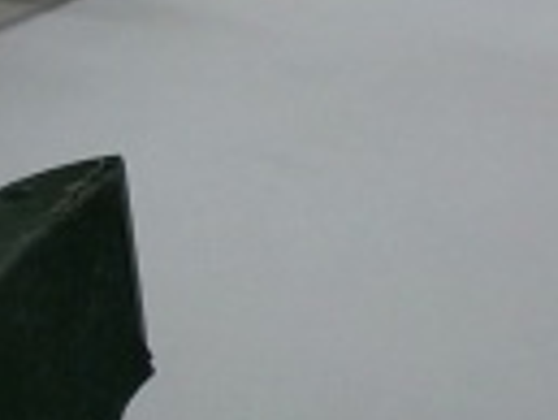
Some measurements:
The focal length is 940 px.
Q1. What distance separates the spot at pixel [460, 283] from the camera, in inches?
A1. 9.7 inches

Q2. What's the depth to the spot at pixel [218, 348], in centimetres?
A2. 24.3 centimetres

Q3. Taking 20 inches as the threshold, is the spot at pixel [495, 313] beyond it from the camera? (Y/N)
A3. N

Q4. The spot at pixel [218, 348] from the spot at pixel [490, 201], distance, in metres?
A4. 0.092 metres

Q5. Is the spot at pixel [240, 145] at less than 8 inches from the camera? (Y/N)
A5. N

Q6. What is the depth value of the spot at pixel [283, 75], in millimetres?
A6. 370 millimetres

